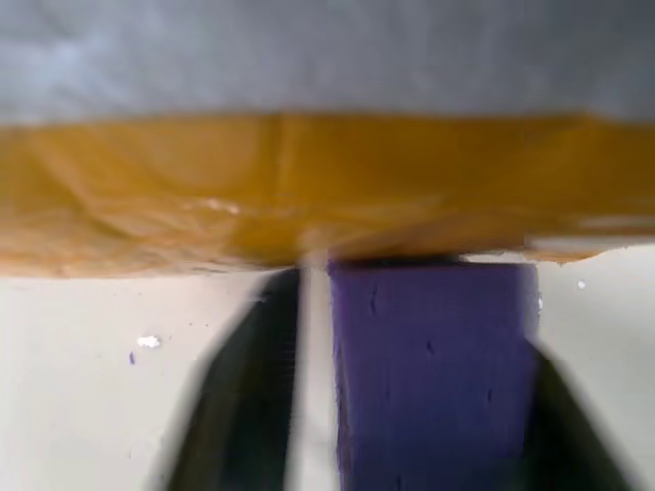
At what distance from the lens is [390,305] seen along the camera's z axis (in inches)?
2.55

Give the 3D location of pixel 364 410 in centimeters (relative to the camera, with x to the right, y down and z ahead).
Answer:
(0.6, 2.6, 6.5)

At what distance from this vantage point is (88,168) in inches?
2.40

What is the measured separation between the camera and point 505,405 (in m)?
0.065

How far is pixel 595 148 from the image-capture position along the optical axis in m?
0.056

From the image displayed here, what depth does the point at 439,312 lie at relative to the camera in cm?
6.4

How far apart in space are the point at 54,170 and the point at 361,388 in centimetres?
5.9

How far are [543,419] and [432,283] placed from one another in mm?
30

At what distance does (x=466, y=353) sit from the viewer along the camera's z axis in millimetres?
64

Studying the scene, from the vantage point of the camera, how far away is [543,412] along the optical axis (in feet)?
0.220

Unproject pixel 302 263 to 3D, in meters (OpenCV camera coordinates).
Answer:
(-0.005, 0.004, 0.087)

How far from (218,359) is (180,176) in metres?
0.034

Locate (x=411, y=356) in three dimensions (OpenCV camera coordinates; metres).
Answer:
(0.013, 0.017, 0.064)

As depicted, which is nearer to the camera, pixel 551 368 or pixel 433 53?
pixel 433 53

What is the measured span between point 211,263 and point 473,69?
66 millimetres

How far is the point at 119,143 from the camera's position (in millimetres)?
58

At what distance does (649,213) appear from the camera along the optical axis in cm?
6.5

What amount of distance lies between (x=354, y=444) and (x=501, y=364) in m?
0.027

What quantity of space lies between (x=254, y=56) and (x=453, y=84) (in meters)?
0.027
